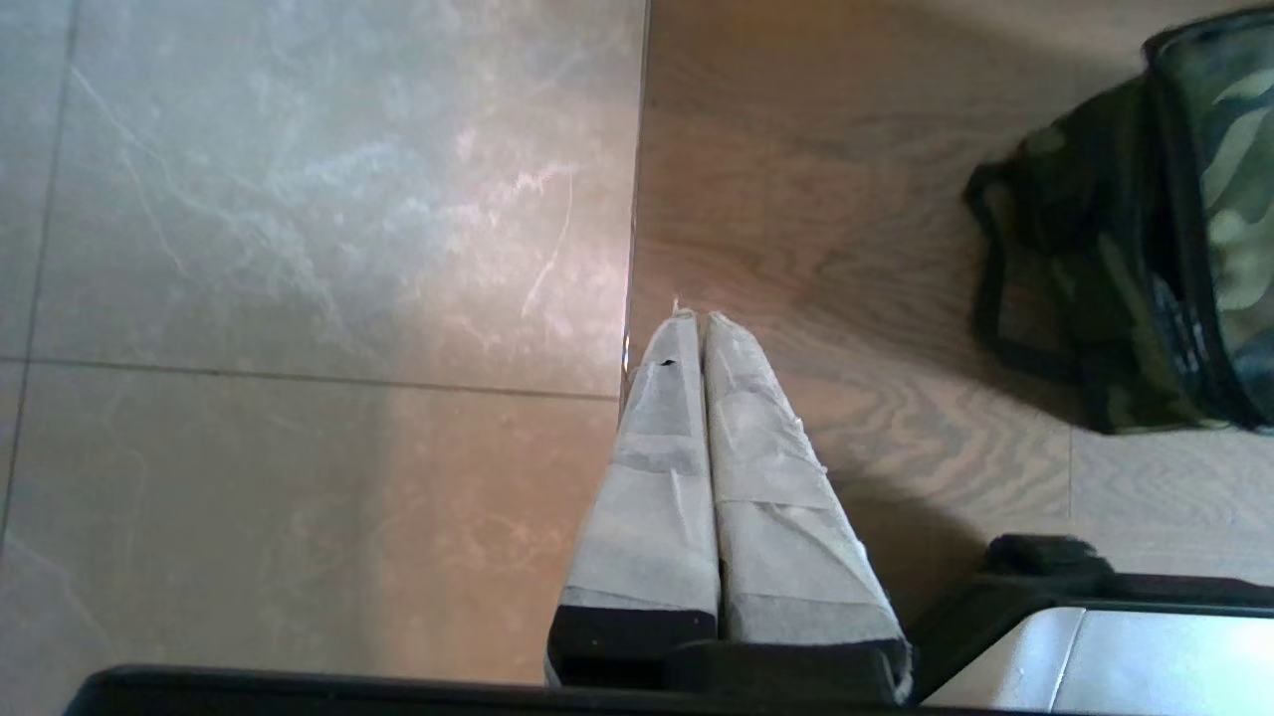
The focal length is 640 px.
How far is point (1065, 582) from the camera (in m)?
0.40
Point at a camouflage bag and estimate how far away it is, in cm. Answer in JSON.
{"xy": [1139, 180], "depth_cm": 48.7}
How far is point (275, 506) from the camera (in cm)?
63.1
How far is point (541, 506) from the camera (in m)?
0.62
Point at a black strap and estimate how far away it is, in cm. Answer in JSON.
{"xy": [1028, 359], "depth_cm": 62.5}
